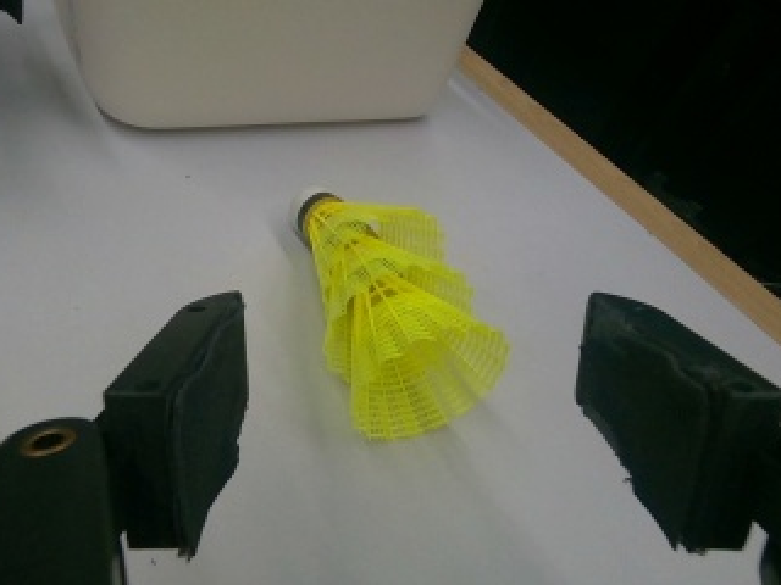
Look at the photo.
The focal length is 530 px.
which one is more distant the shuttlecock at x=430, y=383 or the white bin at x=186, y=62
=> It's the white bin.
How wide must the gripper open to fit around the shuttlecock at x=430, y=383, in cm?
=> Around 5.7 centimeters across.
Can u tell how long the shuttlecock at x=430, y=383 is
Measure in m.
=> I'd guess 0.105 meters.
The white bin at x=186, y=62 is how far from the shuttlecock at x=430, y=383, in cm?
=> Roughly 20.9 centimeters in a straight line.
